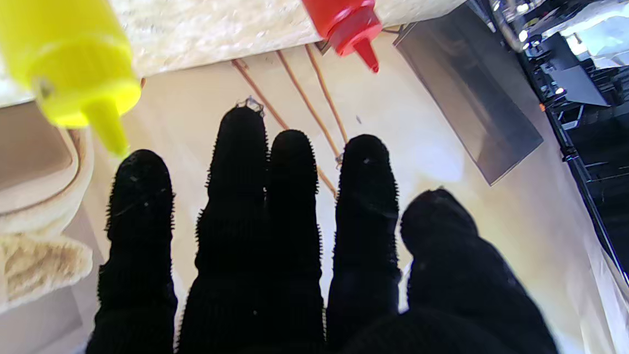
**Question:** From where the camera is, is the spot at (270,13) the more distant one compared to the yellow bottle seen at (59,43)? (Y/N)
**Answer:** Y

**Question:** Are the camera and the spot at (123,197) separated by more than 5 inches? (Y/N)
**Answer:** N

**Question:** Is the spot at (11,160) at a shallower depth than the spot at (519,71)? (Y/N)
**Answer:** Y

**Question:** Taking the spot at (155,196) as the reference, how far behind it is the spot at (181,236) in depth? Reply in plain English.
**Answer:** Around 10.0 inches deeper.

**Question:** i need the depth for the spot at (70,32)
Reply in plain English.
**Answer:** Maybe 4.0 inches.

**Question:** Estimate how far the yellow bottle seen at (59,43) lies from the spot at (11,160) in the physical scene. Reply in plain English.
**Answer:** ~10.9 inches

